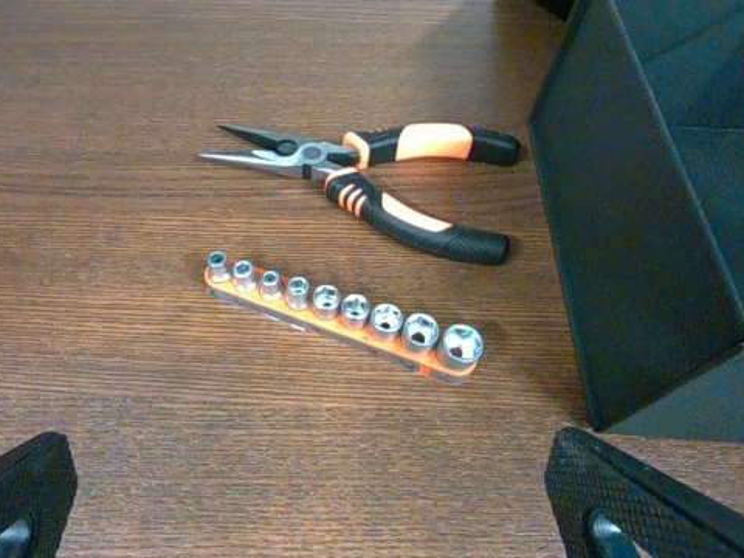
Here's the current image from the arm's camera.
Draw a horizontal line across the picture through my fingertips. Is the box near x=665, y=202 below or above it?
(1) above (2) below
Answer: (1) above
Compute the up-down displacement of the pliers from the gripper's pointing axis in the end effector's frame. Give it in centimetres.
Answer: 1.4 cm up
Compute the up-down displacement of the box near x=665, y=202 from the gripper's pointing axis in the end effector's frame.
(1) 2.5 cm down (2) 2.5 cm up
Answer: (2) 2.5 cm up
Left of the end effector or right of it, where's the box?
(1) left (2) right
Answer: (2) right
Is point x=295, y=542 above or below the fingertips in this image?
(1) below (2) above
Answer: (1) below
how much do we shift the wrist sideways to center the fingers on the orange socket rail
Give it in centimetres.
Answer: 0.5 cm left
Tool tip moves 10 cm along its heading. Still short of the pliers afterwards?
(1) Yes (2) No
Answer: (1) Yes
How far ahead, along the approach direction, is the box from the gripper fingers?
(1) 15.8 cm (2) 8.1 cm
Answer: (2) 8.1 cm
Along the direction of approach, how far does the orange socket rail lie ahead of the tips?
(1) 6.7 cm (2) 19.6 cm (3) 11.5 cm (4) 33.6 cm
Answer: (3) 11.5 cm
